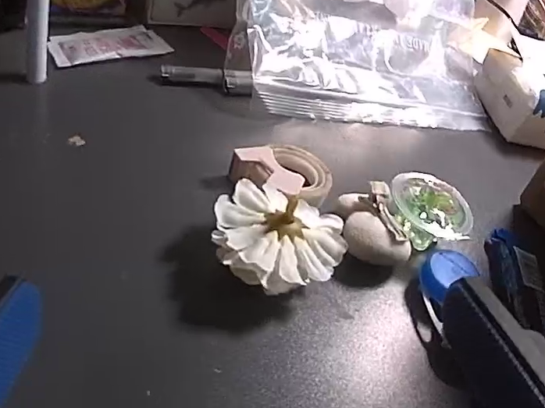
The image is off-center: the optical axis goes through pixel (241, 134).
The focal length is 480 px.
What is the 3D position of the white flower relative to the camera, given as x, y, z in cm with axes x right, y down, z forward? Answer: (1.3, 4.0, 18.0)
